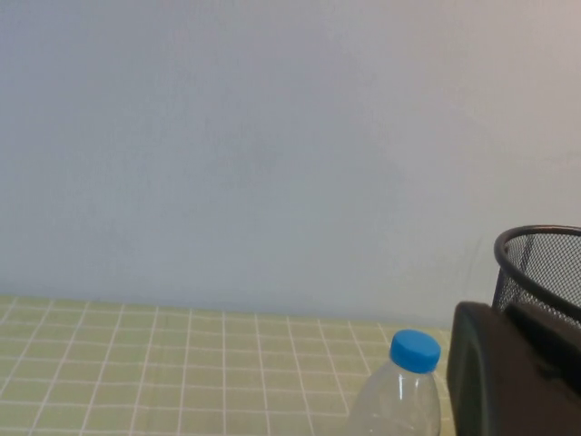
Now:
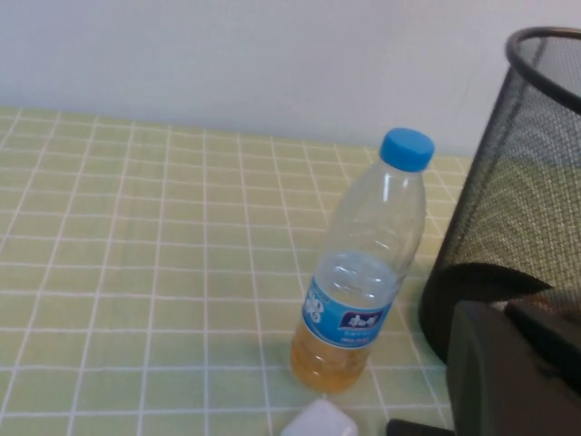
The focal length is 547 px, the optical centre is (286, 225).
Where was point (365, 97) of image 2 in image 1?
[374, 276]
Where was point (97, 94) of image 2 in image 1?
[125, 283]
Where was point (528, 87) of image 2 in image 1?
[522, 289]
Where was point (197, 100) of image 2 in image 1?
[217, 285]
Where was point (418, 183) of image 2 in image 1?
[429, 382]
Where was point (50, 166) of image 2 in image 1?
[78, 357]
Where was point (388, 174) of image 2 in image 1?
[400, 375]
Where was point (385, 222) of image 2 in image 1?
[402, 421]
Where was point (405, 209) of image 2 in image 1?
[420, 407]
